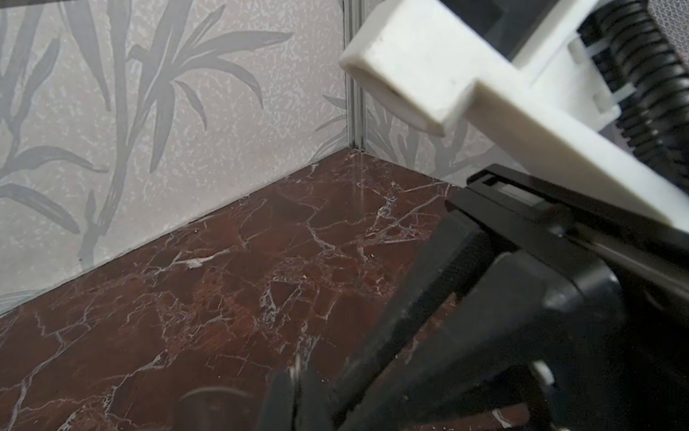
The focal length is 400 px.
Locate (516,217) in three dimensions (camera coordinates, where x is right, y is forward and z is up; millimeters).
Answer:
(53, 135, 0)

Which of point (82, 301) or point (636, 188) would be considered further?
point (82, 301)

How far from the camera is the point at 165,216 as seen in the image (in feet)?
2.196

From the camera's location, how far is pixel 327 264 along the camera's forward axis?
1.885 ft

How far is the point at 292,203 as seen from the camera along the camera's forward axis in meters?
0.708

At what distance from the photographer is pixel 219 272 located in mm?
560

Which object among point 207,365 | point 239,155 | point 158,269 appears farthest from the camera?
point 239,155

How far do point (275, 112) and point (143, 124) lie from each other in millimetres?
262

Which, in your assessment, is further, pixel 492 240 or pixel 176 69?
pixel 176 69

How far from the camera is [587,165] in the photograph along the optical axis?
4.14 inches

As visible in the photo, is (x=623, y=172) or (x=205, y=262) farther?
(x=205, y=262)

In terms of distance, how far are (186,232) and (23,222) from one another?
0.225 m

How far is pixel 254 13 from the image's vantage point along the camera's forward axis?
66.9 centimetres

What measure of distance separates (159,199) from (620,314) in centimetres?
66.4

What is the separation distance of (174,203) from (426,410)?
2.103ft

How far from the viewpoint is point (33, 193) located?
1.682 feet

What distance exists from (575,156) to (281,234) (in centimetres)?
55.3

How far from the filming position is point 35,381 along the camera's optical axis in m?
0.420

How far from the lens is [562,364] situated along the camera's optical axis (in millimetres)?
113

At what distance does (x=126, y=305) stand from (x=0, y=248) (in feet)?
0.642

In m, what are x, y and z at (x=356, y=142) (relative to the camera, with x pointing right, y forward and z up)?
(0.023, 0.934, 0.161)

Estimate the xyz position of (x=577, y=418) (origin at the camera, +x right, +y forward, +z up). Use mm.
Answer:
(60, 121, -49)

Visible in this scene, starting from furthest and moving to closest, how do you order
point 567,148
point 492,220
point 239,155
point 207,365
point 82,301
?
point 239,155
point 82,301
point 207,365
point 492,220
point 567,148
